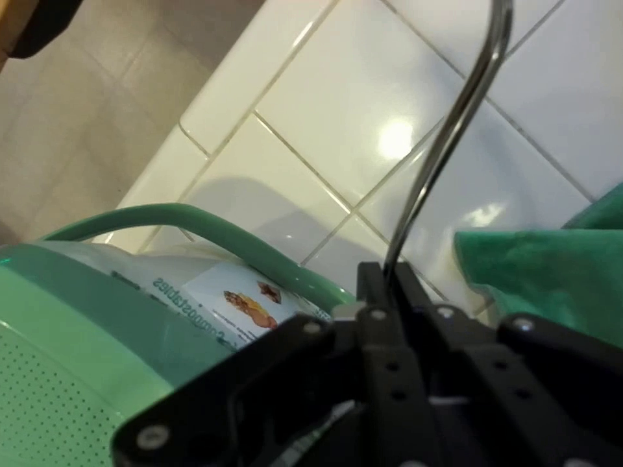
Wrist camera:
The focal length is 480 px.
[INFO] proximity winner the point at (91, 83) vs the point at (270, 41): The point at (270, 41)
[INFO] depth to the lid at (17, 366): 16.2 cm
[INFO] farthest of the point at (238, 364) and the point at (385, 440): The point at (238, 364)
